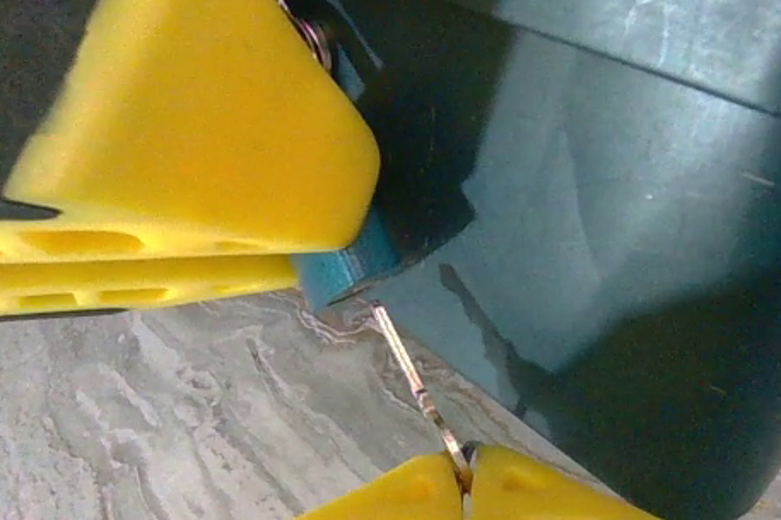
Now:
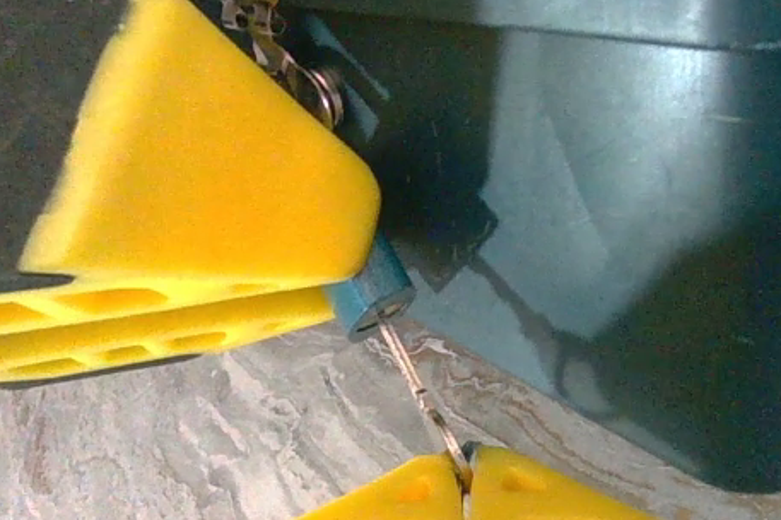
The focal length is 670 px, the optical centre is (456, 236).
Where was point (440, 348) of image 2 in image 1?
[381, 328]
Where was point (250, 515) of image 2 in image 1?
[161, 496]
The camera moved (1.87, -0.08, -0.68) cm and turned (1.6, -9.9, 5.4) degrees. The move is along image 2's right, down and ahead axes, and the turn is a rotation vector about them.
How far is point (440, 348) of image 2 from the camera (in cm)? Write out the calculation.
Same point in image 1: (381, 328)
Lens distortion: small
With the camera's turn undone = (381, 328) rotated by (-1.6, 9.9, -5.4) degrees = (507, 348)
Shift in x = 507 − 440 = 67 px
Pixels from centre = 507 − 456 = 51 px
Depth = (focal length × move right − pixels from centre × move ahead) / shift = (670 × 1.87 − 51 × (-0.68)) / 67 = (1252.9 − (-34.68)) / 67 = 1287.58 / 67 = 19.2 cm
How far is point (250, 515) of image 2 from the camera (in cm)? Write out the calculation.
Same point in image 1: (161, 496)
Lens distortion: small
With the camera's turn undone = (161, 496) rotated by (-1.6, 9.9, -5.4) degrees = (313, 523)
Shift in x = 313 − 250 = 63 px
Pixels from centre = 313 − 456 = -143 px
Depth = (focal length × move right − pixels from centre × move ahead) / shift = (670 × 1.87 − (-143) × (-0.68)) / 63 = (1252.9 − 97.24) / 63 = 1155.66 / 63 = 18.3 cm
